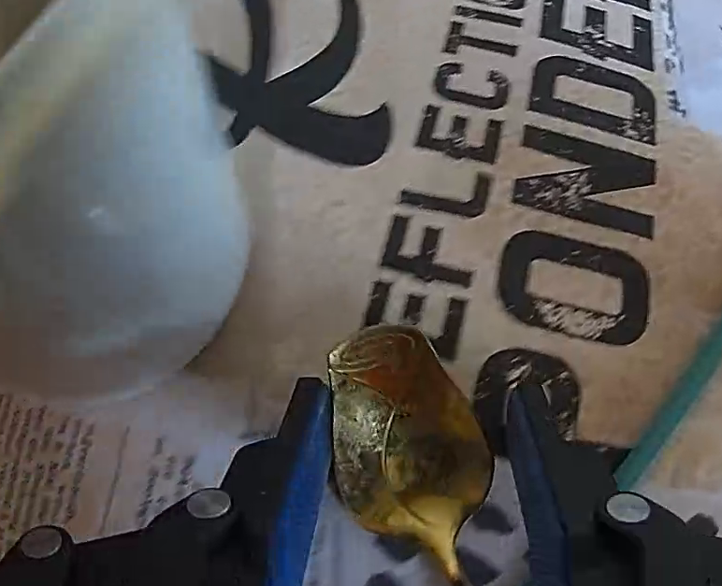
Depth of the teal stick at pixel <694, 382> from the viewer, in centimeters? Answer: ~13 cm
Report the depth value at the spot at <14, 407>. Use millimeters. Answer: ~131 mm
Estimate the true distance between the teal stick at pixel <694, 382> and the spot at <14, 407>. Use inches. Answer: ~7 in
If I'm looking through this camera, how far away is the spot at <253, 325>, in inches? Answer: ~5 in
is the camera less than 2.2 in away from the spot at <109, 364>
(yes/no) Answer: no
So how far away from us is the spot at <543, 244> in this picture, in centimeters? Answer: ~14 cm
